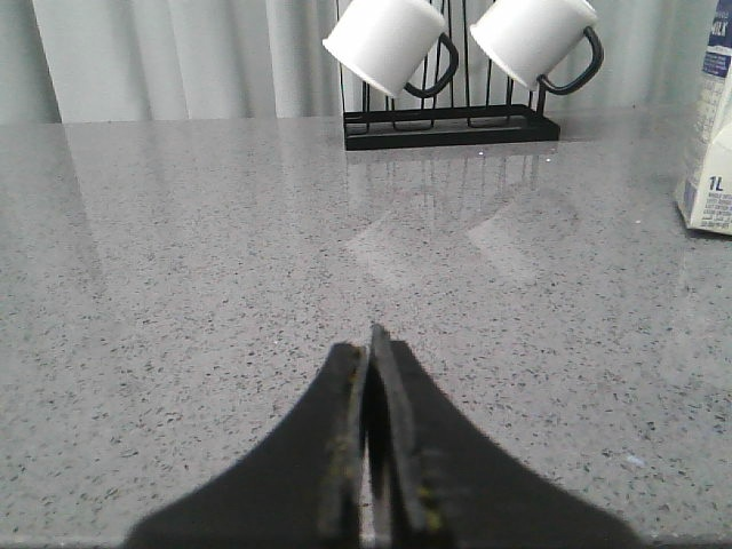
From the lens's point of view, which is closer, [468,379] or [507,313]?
[468,379]

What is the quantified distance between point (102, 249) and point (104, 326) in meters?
0.11

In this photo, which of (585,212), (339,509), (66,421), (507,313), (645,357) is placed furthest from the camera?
(585,212)

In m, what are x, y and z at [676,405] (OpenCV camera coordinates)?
(0.120, 0.060, 0.219)

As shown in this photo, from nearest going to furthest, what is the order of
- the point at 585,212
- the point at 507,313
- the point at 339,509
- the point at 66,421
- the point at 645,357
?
the point at 339,509, the point at 66,421, the point at 645,357, the point at 507,313, the point at 585,212

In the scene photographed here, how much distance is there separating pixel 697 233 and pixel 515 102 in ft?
1.39

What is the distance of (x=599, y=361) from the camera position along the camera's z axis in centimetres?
24.5

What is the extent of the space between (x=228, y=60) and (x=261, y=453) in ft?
2.38

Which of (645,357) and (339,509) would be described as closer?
(339,509)

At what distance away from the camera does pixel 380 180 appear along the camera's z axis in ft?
1.61

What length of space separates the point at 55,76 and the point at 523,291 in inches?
27.53

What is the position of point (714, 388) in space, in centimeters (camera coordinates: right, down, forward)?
(13.9, 5.6, 22.7)

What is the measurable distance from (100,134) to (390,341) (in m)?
0.68

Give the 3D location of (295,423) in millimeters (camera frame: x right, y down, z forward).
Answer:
(-10, 26, 82)

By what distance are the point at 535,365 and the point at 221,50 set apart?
62.0cm

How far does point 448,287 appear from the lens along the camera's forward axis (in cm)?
31.2

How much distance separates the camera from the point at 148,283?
33.0cm

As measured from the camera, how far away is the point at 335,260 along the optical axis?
1.146 ft

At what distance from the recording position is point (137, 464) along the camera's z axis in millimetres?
203

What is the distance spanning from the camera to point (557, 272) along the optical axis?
322mm

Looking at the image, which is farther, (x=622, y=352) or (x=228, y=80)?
(x=228, y=80)

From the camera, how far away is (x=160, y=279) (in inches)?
13.16

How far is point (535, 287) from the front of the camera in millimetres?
307
